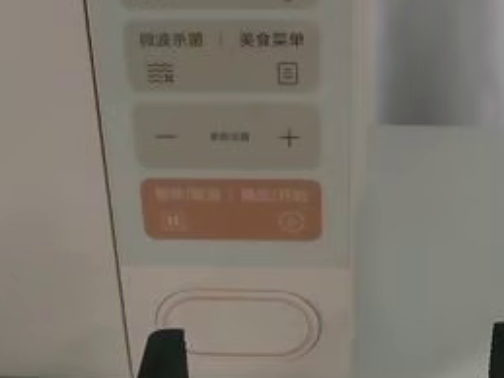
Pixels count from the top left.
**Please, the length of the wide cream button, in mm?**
57 mm.

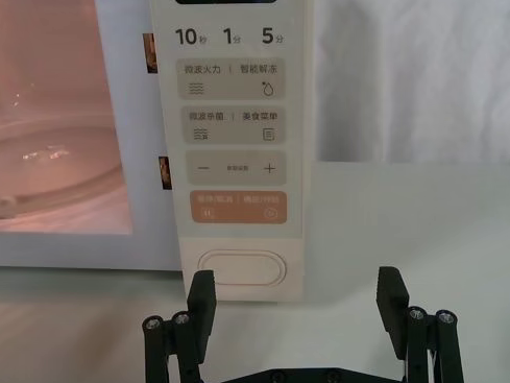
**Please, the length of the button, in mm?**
57 mm.

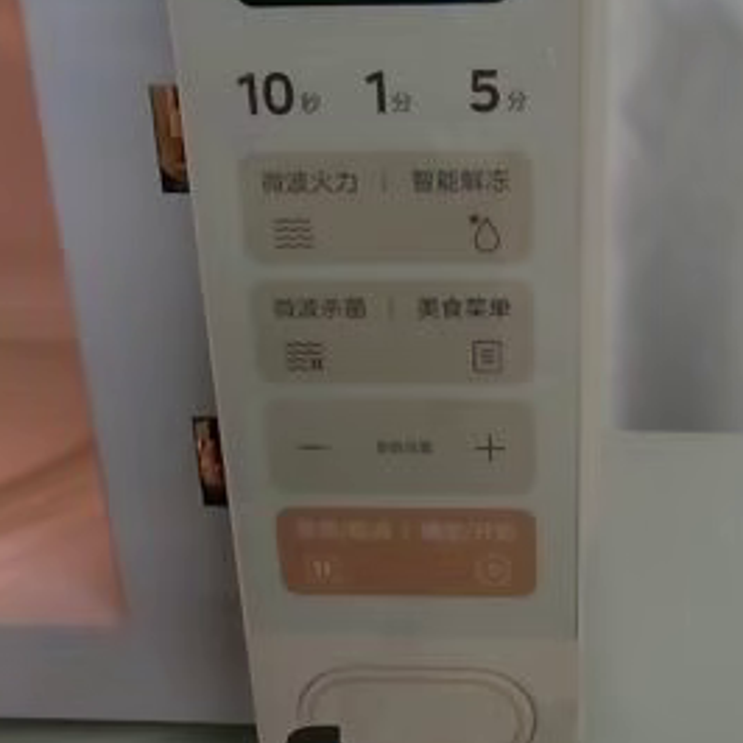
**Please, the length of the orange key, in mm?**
58 mm.

